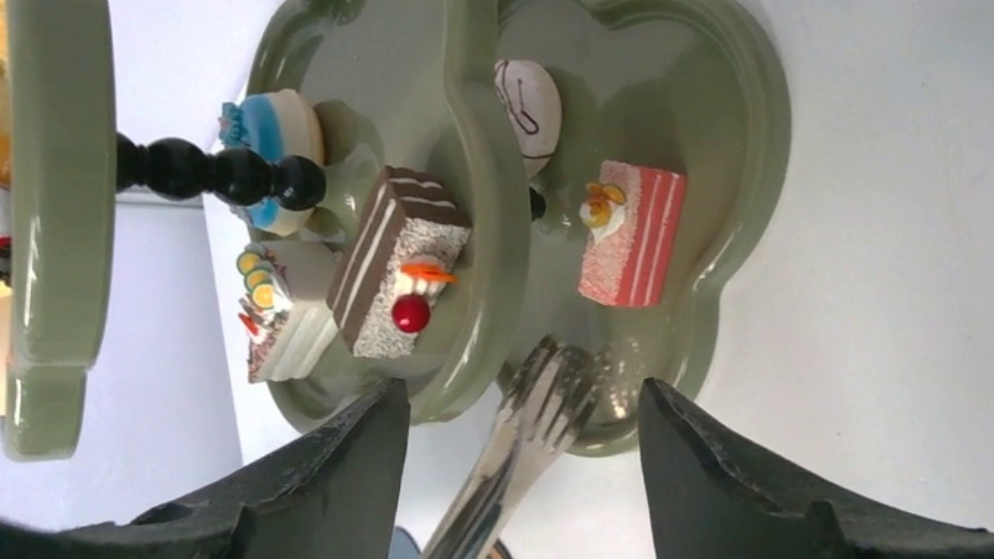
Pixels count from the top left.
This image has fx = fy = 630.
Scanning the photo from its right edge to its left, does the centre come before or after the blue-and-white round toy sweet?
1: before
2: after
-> 1: before
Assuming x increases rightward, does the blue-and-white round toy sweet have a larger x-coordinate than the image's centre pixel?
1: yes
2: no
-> 2: no
